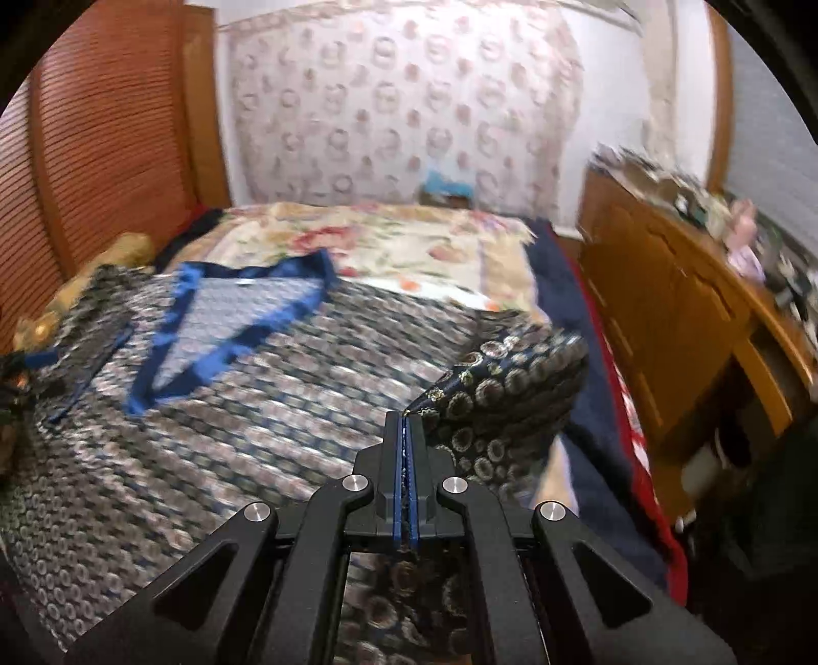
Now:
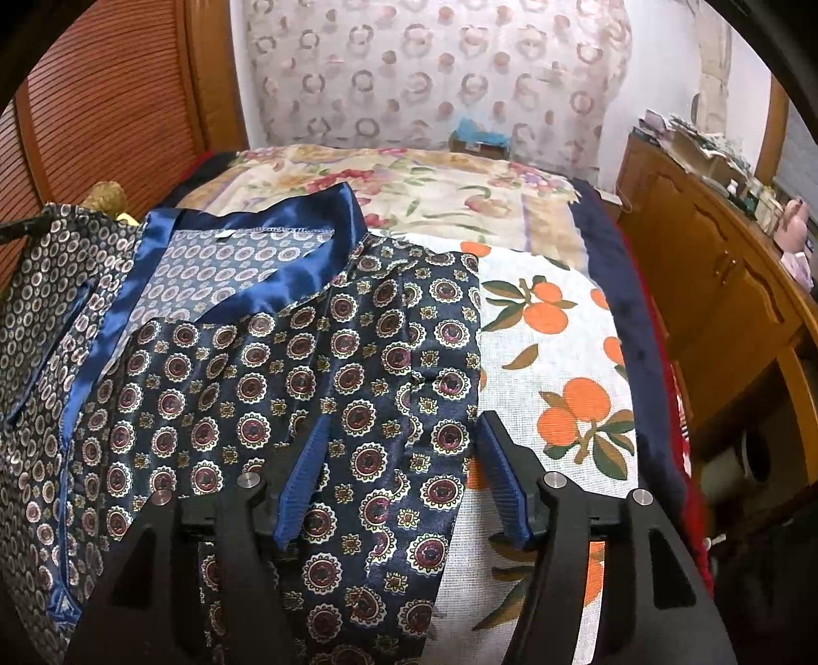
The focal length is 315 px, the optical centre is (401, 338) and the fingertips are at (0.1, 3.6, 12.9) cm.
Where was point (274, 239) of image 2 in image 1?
[282, 286]
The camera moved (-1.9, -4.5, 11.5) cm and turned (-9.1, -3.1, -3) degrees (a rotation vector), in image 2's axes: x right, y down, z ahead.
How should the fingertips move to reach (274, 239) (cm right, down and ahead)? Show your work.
Same point in image 1: (282, 286)
Lens distortion: small
Corrected for the turn = (282, 286) rotated by (9.1, 3.1, 3) degrees = (301, 228)
Shift in x = 301 - 274 = 27 px
Pixels from centre = 301 - 401 = -100 px
Depth = (focal length * move right - pixels from centre * move ahead) / shift = (315 * (-1.9) - (-100) * 11.5) / 27 = (-598.5 - (-1150)) / 27 = 551.5 / 27 = 20.4 cm
Right of the camera: about -9.1 cm
Down from the camera: about -7.0 cm
Offset = (right, down, depth) - fingertips = (-9.1, -7.0, 20.4) - (0.1, 3.6, 12.9) = (-9.2, -10.6, 7.5) cm
Would the fingertips close on that exact spot? no
